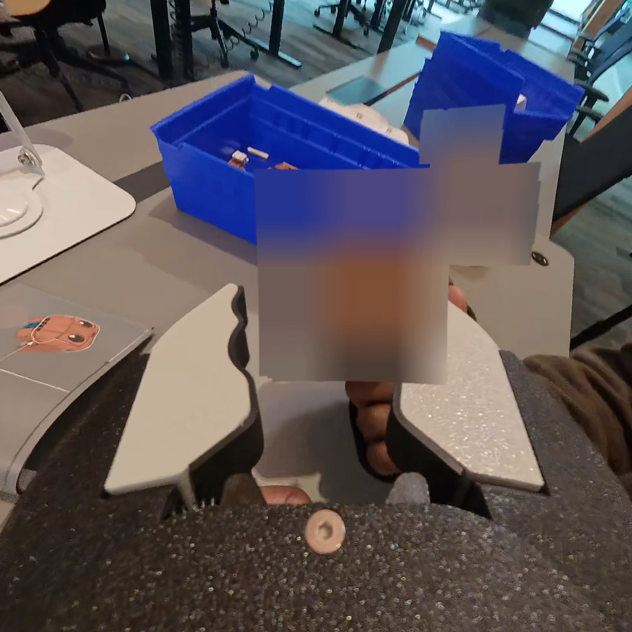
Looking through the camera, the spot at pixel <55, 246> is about 0.342 meters away.
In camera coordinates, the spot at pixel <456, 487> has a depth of 0.064 meters.
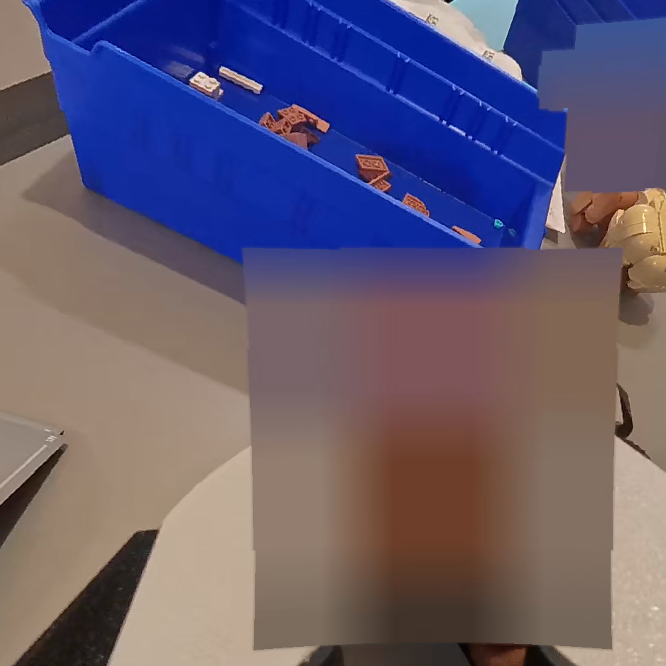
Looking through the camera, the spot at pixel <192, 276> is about 0.387 meters away.
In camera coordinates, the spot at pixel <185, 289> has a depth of 0.379 meters.
